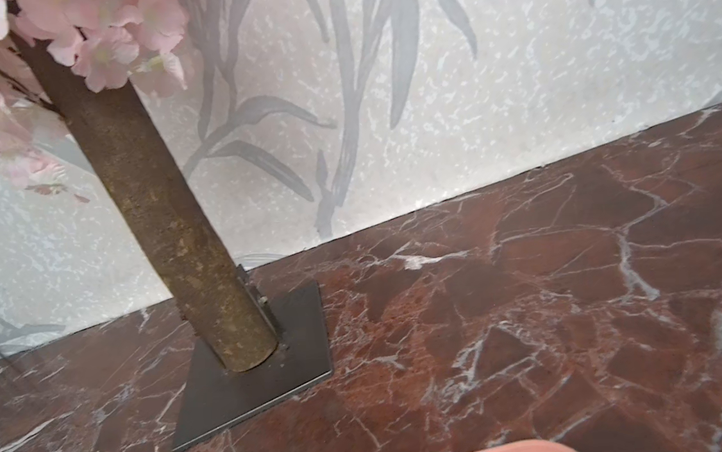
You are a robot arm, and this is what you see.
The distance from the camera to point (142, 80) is 32.1 cm.
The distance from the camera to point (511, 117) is 50.2 cm.
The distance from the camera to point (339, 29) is 47.6 cm.
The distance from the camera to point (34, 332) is 67.9 cm.
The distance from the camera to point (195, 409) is 37.6 cm.
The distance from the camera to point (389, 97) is 50.2 cm.
